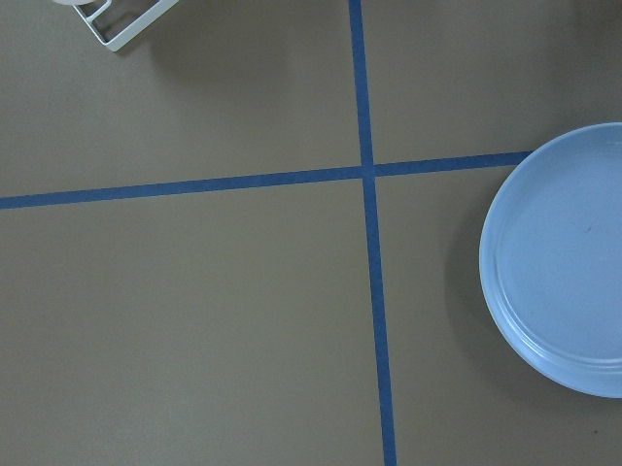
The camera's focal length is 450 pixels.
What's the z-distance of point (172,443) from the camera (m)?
0.380

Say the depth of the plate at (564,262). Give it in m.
0.353

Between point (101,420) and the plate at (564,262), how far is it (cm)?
40.3

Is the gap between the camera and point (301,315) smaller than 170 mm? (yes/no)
No.

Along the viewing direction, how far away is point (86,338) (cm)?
38.6

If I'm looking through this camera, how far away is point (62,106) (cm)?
38.6

